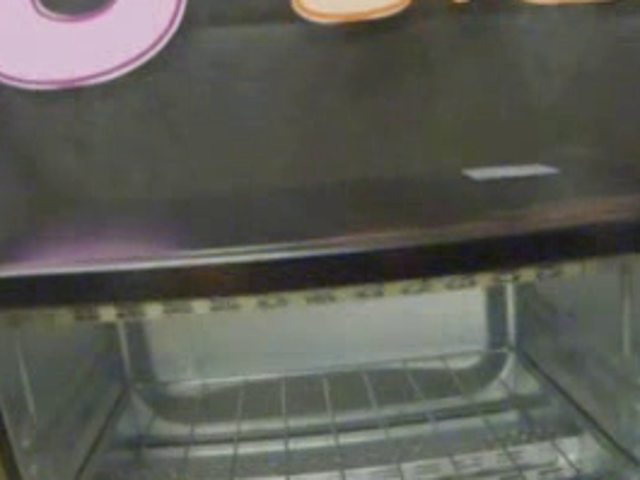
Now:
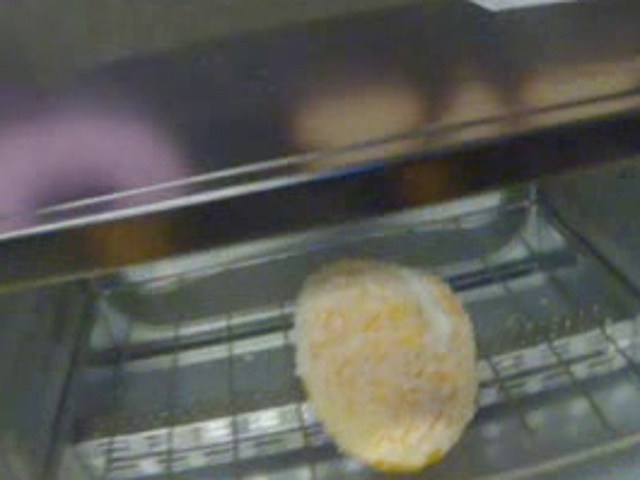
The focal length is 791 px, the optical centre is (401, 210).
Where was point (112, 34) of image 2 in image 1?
[168, 184]
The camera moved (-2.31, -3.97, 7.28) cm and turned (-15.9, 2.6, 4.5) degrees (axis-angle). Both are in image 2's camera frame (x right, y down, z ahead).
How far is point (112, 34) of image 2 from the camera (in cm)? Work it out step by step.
Same point in image 1: (168, 184)
Lens distortion: too large to triangulate
Depth ≈ 59.9 cm
